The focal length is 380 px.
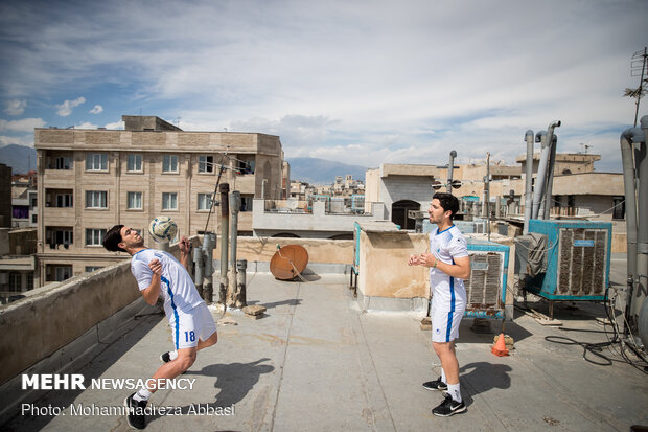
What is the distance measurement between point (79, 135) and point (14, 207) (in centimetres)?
2947

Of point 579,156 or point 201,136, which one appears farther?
point 579,156

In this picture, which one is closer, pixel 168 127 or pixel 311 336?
pixel 311 336

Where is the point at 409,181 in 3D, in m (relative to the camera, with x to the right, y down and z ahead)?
(7.40, -3.00, 32.78)

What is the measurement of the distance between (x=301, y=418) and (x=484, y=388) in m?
2.41

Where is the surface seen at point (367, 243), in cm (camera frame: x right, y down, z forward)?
(91, 57, 791)

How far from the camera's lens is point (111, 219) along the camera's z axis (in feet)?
120

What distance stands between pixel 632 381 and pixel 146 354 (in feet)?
22.1

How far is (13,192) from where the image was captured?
195ft

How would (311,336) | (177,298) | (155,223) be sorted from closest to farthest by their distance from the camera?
(177,298) < (155,223) < (311,336)

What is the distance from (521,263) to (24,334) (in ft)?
26.7

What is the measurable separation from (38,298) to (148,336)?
204 cm

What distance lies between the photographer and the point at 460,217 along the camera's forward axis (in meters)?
30.6

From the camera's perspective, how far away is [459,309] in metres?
4.10

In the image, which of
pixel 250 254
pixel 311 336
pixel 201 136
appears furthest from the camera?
pixel 201 136

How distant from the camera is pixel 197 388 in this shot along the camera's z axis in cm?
452

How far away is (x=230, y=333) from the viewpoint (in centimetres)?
635

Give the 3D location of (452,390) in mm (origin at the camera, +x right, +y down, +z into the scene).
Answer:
(1393, 1899, 4105)

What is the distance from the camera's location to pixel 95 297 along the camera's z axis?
563 cm

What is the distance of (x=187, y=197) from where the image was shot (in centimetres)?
3647

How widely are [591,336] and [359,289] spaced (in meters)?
4.48

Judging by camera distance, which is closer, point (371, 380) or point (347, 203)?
point (371, 380)

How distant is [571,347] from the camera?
6.30 meters
